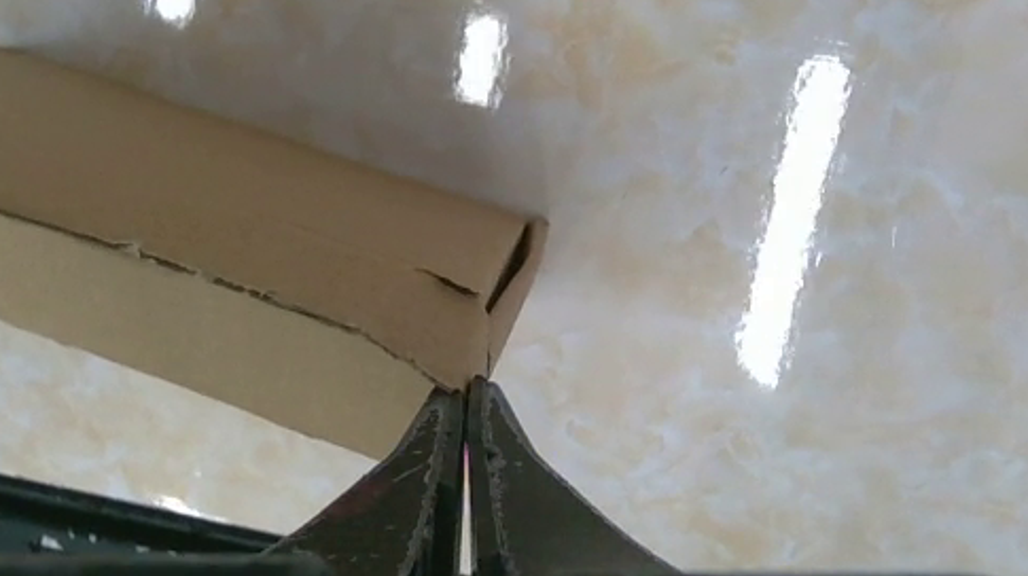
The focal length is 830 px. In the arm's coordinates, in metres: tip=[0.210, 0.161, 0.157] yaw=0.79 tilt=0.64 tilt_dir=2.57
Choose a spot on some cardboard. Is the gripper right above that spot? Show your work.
Cardboard: pixel (304, 286)
Where the gripper would land: (490, 348)
Gap right in the picture ≈ -0.037 m
Gap up in the picture ≈ 0.013 m
Picture right, in the arm's axes = (cos(yaw), sin(yaw)) = (cos(0.79), sin(0.79)) = (0.704, 0.710)
Picture up, in the arm's axes = (-sin(yaw), cos(yaw)) = (-0.710, 0.704)
Move = gap right × picture right + gap up × picture up = -0.037 × (0.704, 0.710) + 0.013 × (-0.710, 0.704) = (-0.035, -0.017) m
New position = tip + move = (0.210, 0.161) + (-0.035, -0.017) = (0.175, 0.144) m
Distance to move = √((-0.035)² + (-0.017)²) = 0.039 m
Lined up (within 0.02 m)? 0.039 ≥ 0.02, so no
